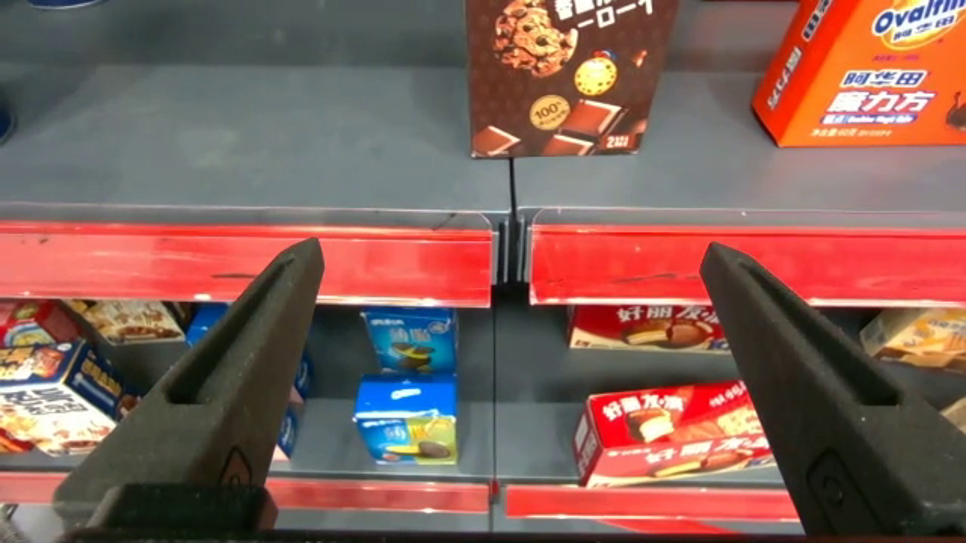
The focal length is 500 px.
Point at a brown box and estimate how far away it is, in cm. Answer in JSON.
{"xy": [565, 53], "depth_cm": 21.9}
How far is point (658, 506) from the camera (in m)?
0.546
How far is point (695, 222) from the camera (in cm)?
23.6
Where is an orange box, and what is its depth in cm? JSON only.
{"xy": [864, 85], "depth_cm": 23.7}
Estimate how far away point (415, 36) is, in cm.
35.5
